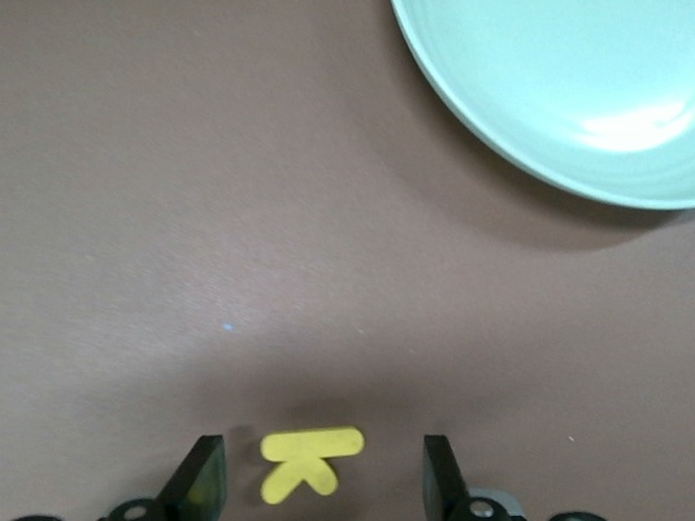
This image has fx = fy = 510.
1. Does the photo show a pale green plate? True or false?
True.
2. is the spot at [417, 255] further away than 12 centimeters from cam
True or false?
True.
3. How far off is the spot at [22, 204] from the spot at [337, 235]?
10.9 centimeters.
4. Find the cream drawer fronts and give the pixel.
I can't see the cream drawer fronts here.
